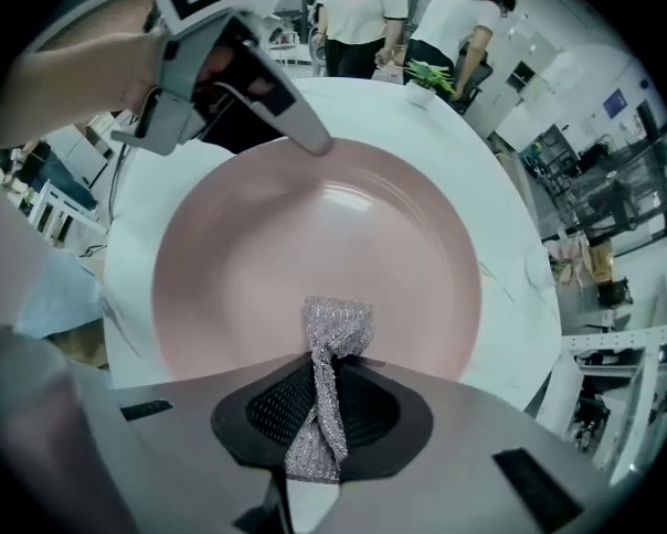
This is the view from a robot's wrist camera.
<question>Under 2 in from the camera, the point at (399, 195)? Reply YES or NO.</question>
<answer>NO</answer>
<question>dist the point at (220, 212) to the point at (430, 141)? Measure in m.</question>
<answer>approximately 0.301 m</answer>
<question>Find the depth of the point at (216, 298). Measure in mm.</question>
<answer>approximately 121 mm</answer>
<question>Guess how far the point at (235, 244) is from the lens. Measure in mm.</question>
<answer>approximately 131 mm</answer>
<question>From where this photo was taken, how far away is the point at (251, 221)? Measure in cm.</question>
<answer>approximately 13.6 cm</answer>
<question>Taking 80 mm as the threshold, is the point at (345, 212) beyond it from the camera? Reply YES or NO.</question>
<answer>YES</answer>
